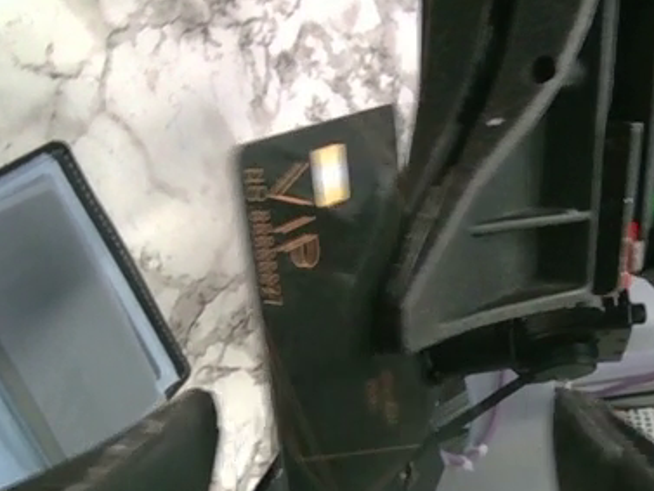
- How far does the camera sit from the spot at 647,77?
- ~207 millimetres
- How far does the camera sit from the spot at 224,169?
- ~375 millimetres
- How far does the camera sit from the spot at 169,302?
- ~322 millimetres
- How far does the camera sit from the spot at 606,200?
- ~203 millimetres
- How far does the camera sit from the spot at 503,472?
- ~622 millimetres
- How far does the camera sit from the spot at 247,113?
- ~405 millimetres
